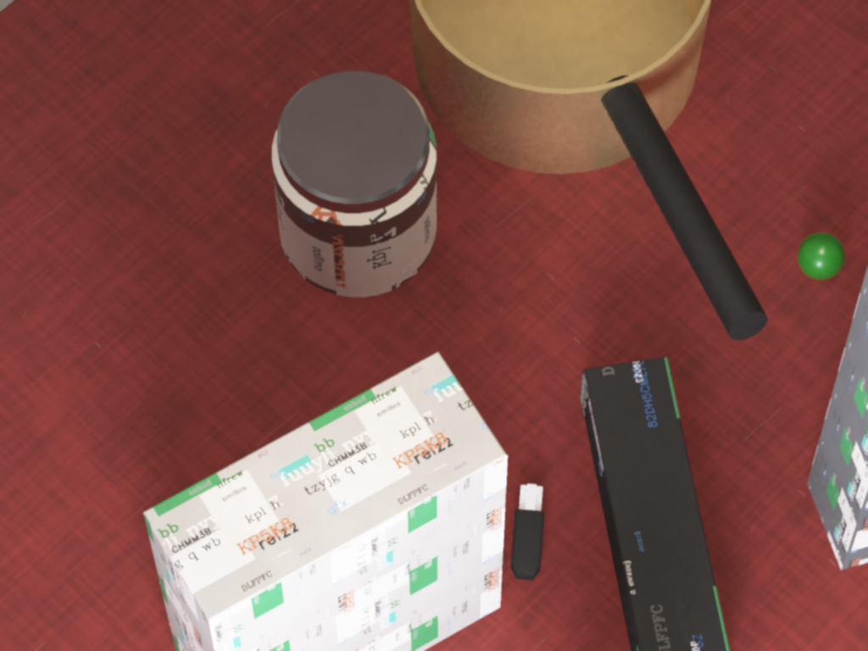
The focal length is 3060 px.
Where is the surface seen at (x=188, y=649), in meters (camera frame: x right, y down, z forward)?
(-0.123, 0.163, 1.537)

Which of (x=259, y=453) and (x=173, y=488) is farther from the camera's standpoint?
(x=173, y=488)

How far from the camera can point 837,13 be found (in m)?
1.776

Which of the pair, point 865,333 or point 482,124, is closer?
point 865,333

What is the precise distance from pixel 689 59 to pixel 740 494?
24.3cm

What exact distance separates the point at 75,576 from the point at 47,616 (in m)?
0.026

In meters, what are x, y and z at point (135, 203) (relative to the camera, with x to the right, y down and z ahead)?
(-0.168, -0.069, 1.723)

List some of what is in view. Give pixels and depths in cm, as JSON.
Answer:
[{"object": "ball", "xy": [820, 255], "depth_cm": 168.0}, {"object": "plug", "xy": [528, 534], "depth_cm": 162.3}]

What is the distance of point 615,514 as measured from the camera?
1.597 meters

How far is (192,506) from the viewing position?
1.423m

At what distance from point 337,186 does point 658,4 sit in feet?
0.900

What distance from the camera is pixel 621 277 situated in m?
1.702

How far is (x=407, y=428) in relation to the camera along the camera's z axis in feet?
4.722

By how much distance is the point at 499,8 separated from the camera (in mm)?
1773

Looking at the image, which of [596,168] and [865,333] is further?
[596,168]

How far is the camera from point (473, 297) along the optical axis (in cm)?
169.7

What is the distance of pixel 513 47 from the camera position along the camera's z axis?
1.762 metres

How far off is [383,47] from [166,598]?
40.3 centimetres
